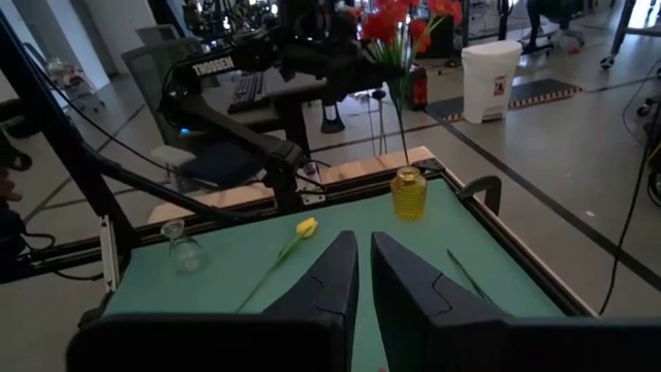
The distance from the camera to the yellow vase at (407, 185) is 667 mm.
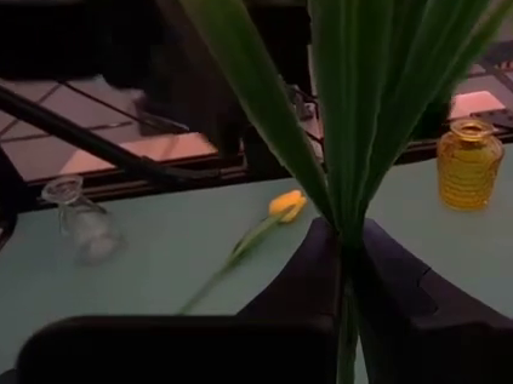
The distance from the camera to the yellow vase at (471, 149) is 438 mm.
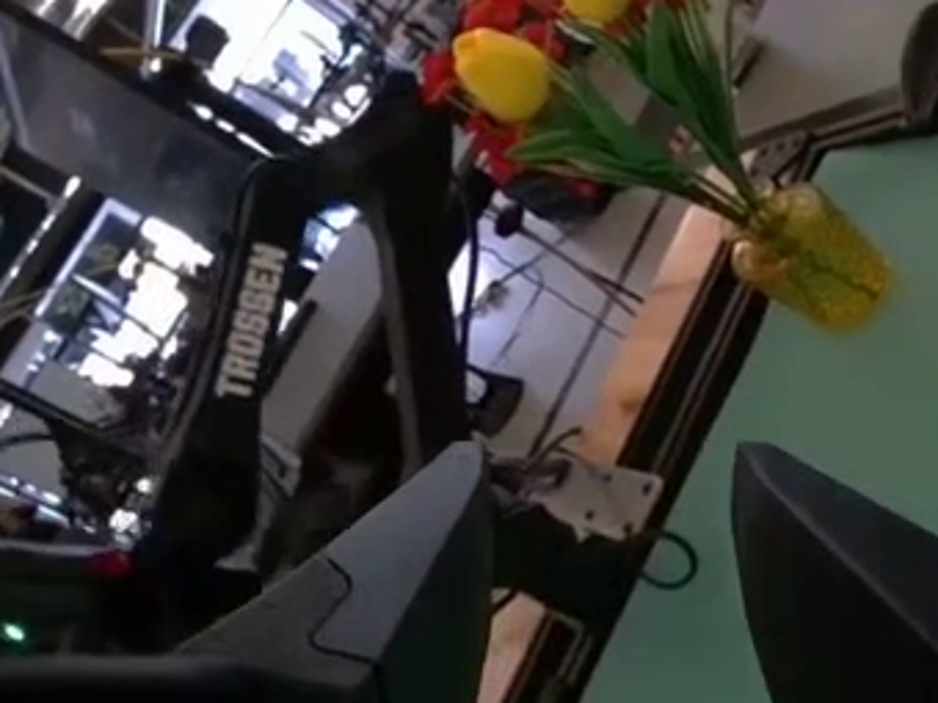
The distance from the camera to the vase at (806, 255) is 547 mm.
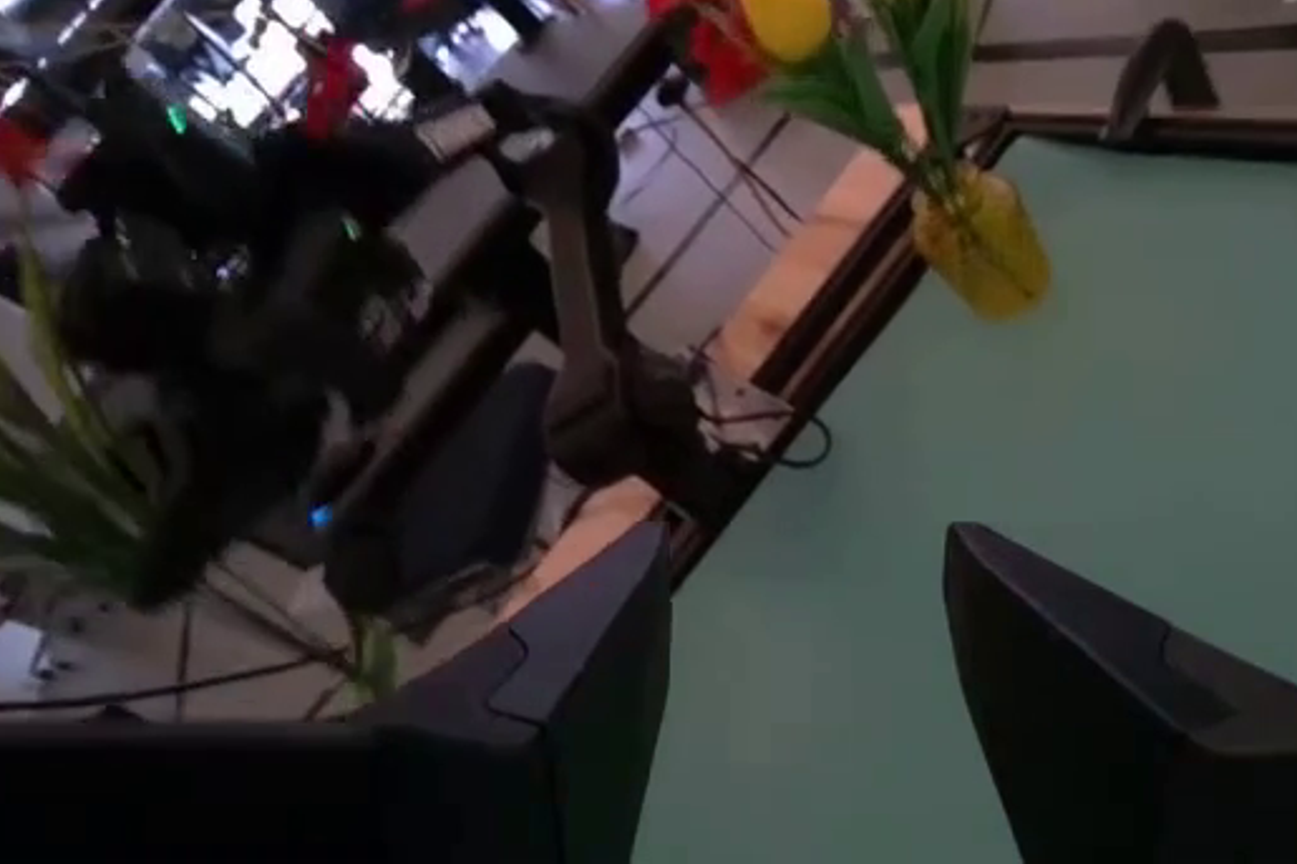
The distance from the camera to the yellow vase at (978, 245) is 527 mm.
